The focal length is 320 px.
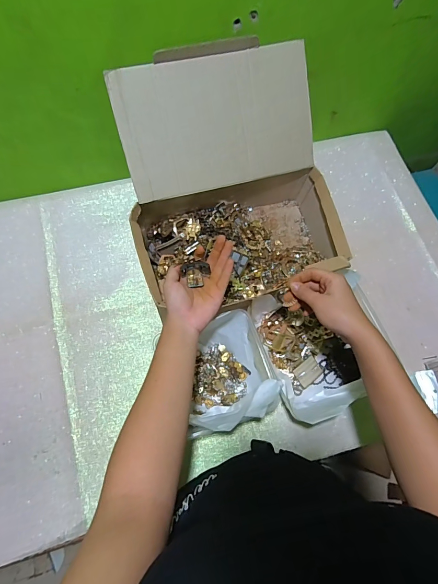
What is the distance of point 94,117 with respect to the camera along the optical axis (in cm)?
54.4

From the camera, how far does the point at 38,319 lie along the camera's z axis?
0.571 m

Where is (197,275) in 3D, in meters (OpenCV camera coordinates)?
(-0.031, -0.025, 0.479)

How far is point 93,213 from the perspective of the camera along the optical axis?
0.648 m

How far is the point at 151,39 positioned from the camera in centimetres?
48.9

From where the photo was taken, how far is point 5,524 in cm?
45.7

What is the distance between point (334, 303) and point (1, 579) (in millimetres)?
1405

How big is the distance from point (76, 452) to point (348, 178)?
2.424 feet

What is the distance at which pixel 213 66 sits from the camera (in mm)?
497

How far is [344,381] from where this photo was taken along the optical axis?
1.807 feet

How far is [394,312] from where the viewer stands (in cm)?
61.6

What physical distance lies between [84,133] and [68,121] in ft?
0.105

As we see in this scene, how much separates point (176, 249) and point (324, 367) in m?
0.333

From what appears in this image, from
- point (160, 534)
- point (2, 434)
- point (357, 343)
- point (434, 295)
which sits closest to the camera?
point (160, 534)

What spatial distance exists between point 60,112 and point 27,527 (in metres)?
0.626

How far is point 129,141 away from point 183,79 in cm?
12.5

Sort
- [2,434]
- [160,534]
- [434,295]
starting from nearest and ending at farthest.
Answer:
1. [160,534]
2. [2,434]
3. [434,295]

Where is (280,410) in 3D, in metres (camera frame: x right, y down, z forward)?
(0.102, 0.196, 0.535)

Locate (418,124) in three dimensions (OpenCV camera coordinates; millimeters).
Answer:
(505, -426, 822)

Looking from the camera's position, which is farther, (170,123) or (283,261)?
(283,261)

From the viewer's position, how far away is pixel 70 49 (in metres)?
0.451

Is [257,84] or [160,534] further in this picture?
[257,84]

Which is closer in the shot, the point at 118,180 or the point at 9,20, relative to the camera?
the point at 9,20
